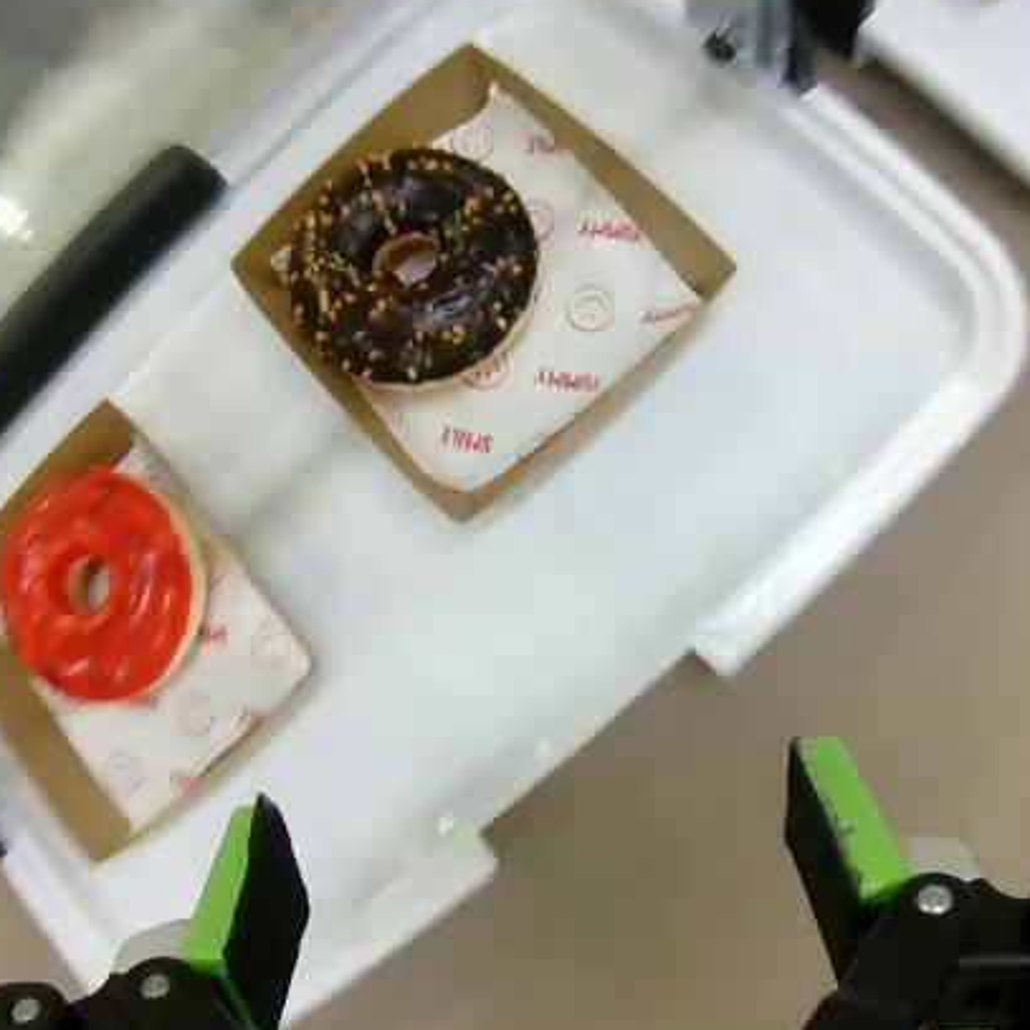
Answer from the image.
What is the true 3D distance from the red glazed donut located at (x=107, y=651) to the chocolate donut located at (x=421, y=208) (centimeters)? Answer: 20.2
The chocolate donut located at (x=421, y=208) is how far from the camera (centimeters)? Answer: 32.0
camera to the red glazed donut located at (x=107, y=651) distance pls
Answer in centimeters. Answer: 33.0
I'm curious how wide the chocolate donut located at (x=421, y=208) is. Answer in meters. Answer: 0.090
